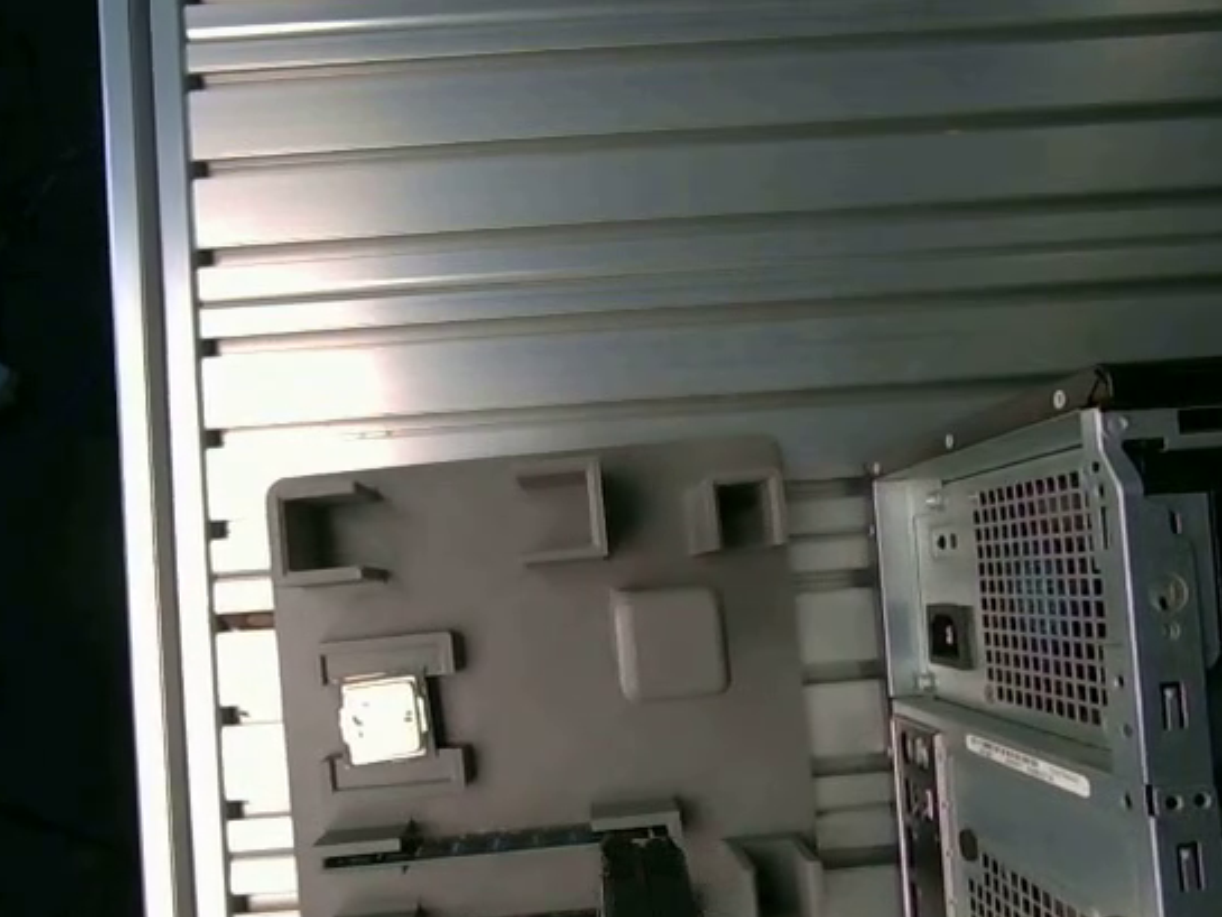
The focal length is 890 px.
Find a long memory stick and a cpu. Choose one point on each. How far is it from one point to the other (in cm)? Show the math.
Long memory stick: pixel (480, 841), depth ≈ 36.3 cm
Cpu: pixel (386, 723), depth ≈ 36.0 cm
Gap across the image ≈ 6.2 cm
Depth gap = 36.3 - 36.0 = 0.3 cm
Total distance = √(gap across the image² + depth gap²) = √(6.2² + 0.3²) = 6.2 cm
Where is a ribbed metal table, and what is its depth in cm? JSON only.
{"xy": [651, 220], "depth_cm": 39.0}
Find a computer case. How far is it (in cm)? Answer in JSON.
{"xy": [1052, 646], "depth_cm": 27.1}
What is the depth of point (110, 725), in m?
1.18
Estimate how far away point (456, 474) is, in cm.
37.7
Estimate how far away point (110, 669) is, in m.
1.18
